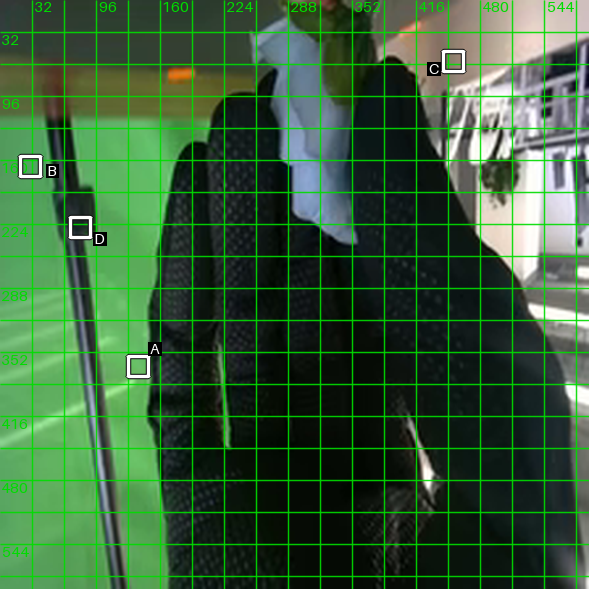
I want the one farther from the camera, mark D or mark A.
mark A
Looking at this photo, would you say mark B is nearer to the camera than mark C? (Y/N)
N
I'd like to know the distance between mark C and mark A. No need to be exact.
approx. 43 in
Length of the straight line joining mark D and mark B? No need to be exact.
approx. 31 in
